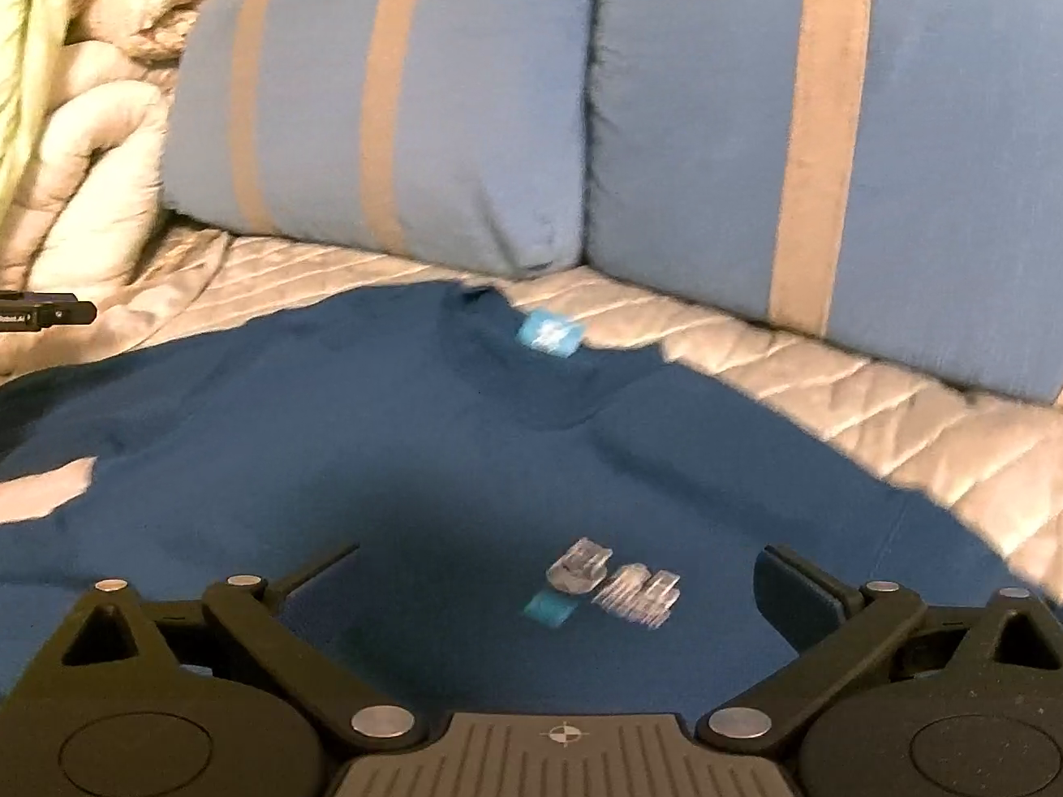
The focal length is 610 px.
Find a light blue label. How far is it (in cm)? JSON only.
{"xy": [548, 332], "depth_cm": 40.6}
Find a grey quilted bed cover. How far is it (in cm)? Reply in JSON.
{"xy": [936, 435], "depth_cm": 31.6}
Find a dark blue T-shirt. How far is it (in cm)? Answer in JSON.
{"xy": [422, 454], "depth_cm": 33.8}
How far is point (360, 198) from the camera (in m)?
0.533
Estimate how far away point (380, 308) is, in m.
0.470
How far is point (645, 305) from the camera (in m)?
0.455
